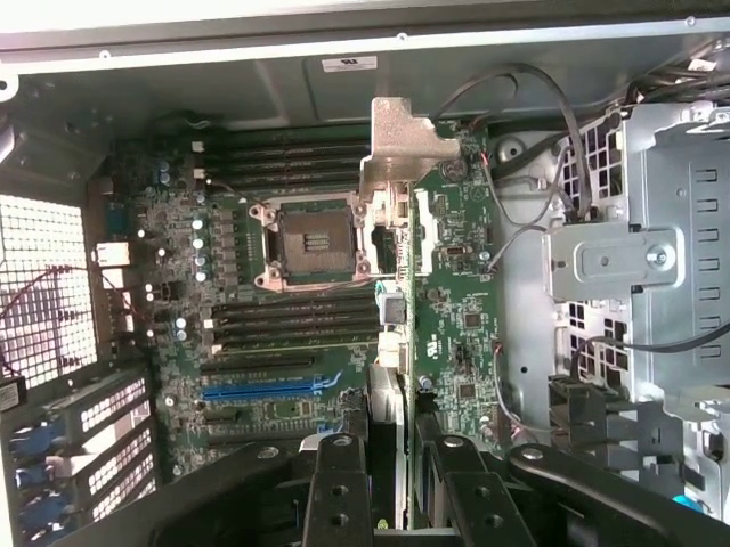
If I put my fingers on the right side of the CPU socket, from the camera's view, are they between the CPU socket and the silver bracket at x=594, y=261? yes
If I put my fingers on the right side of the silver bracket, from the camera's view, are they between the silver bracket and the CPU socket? no
